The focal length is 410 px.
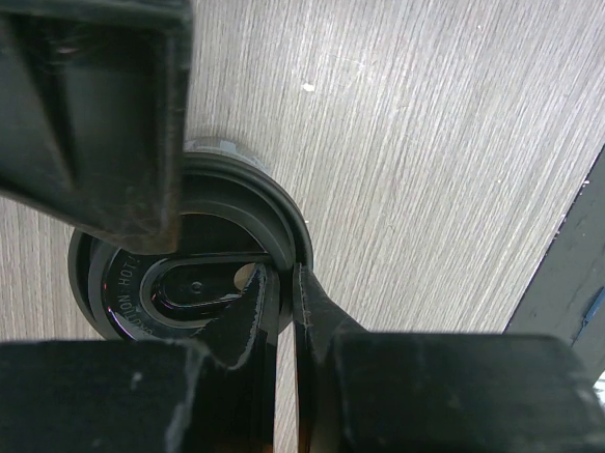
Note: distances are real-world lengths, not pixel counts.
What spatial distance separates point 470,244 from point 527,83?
0.105 metres

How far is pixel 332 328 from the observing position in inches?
3.39

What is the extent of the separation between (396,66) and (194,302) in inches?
6.47

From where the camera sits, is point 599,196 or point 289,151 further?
point 599,196

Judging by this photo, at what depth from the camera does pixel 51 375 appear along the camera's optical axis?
0.032m

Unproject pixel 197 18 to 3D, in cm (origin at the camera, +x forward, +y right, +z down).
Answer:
(20.0, -5.3, -10.5)

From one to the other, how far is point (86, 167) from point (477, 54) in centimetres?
21.5

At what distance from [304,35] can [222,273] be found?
0.137 m

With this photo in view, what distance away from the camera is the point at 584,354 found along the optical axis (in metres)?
0.332

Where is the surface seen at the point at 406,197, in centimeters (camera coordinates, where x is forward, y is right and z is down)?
(25.7, 6.5, -1.8)

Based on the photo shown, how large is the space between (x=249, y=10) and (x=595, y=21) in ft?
0.618

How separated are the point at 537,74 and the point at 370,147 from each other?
0.103 m

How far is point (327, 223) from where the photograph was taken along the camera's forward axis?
0.259m

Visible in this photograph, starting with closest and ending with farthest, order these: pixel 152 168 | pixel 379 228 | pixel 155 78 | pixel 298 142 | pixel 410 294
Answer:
1. pixel 155 78
2. pixel 152 168
3. pixel 298 142
4. pixel 379 228
5. pixel 410 294

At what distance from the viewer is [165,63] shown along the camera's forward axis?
0.203ft

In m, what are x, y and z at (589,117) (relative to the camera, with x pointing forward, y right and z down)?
(0.247, 0.174, -0.066)

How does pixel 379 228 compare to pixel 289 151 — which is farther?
pixel 379 228

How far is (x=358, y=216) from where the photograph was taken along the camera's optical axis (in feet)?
0.848

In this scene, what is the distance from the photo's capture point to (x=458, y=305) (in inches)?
11.80

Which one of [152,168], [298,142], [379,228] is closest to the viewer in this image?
[152,168]

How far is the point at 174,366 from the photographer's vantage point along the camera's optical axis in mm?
32

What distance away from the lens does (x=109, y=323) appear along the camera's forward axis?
142 mm
